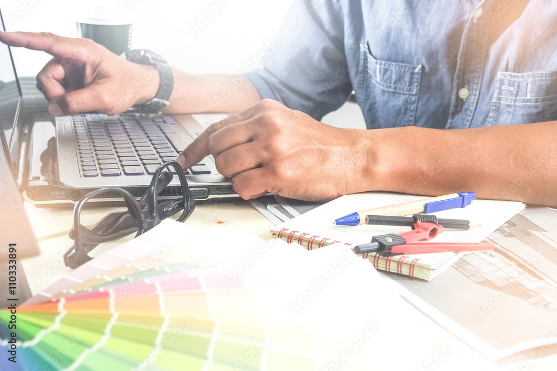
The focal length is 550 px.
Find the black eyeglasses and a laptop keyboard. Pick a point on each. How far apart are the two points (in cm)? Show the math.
Black eyeglasses: at (130, 217), depth ≈ 46.9 cm
Laptop keyboard: at (126, 144), depth ≈ 61.7 cm
Offset in the image plane ≈ 8.6 cm
Depth offset = 61.7 − 46.9 = 14.8 cm
Distance = √(offset in the image plane² + depth offset²) = √(8.6² + 14.8²) = 17.1 cm
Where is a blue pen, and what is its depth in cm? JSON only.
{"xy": [412, 207], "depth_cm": 50.7}
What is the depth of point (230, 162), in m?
0.546
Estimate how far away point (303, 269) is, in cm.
37.9
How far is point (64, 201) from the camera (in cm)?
51.3
